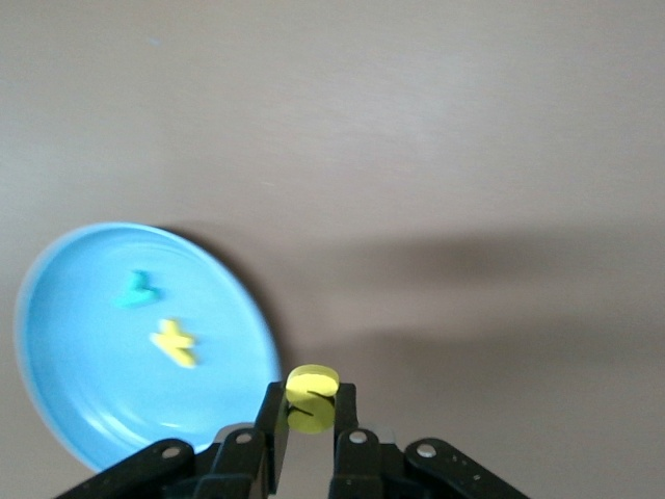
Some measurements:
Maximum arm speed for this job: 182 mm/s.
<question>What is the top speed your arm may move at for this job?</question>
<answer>182 mm/s</answer>
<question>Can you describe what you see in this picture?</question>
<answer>A black gripper is holding a yellow, rounded object above a plain greyish-beige surface, next to a blue plate with a small teal piece and a small yellow piece on it.</answer>
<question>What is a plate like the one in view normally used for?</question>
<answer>It is normally used for holding or serving food.</answer>
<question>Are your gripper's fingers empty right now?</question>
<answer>No, they're holding something.</answer>
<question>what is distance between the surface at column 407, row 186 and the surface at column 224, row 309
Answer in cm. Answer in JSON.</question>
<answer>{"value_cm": 14.2}</answer>
